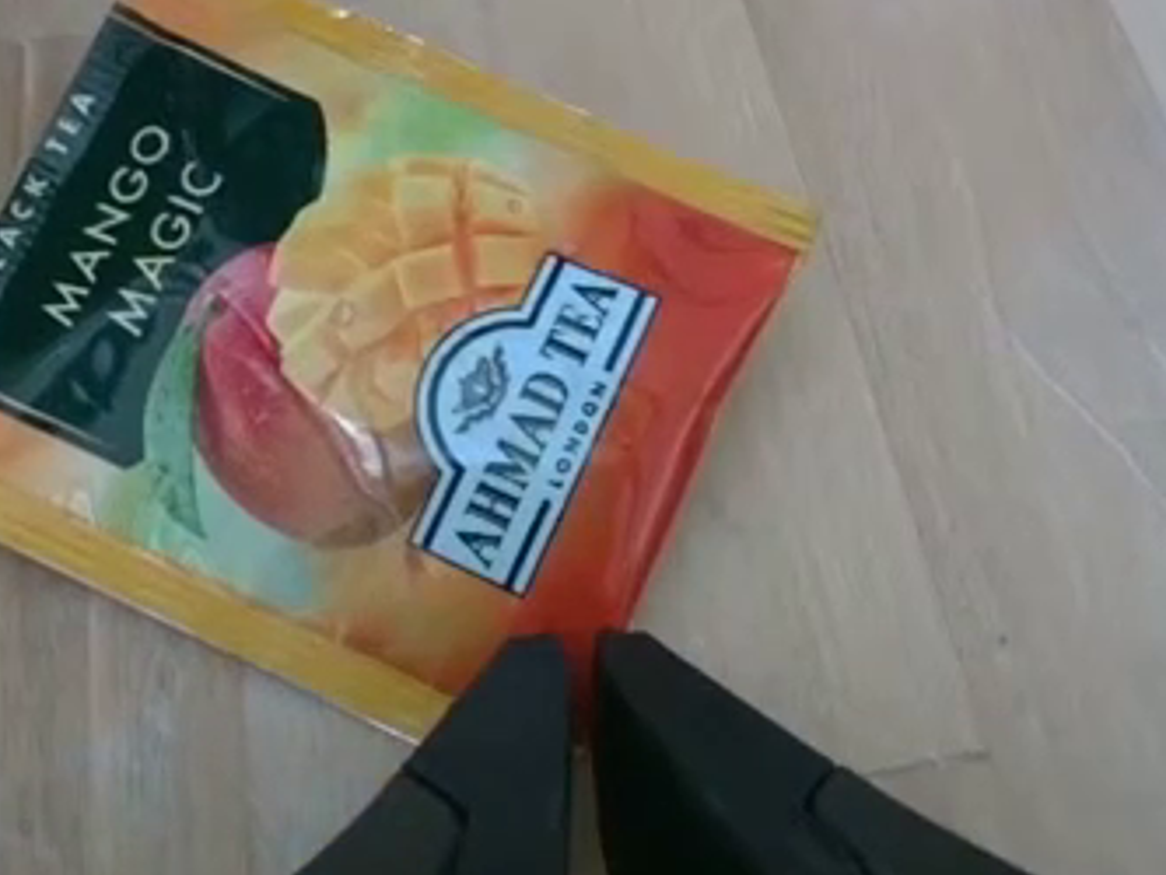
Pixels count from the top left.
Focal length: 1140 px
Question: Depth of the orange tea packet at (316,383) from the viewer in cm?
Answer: 10.2 cm

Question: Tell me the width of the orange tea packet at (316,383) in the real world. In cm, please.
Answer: 6.7 cm

